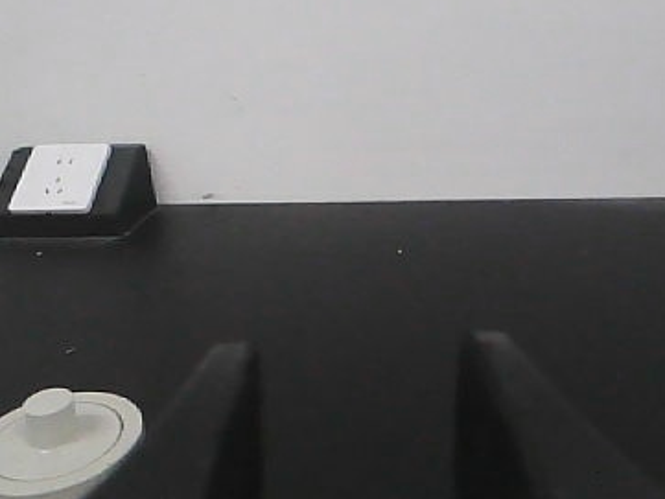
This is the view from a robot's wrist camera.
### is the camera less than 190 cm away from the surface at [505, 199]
Yes

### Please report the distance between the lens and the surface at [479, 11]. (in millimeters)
Estimated at 828 mm.

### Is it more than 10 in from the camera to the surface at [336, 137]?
Yes

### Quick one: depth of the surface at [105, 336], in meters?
About 0.713 m.

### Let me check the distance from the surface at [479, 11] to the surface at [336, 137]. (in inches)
That's roughly 7.4 in.

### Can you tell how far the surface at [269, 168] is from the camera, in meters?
Approximately 0.940 m.

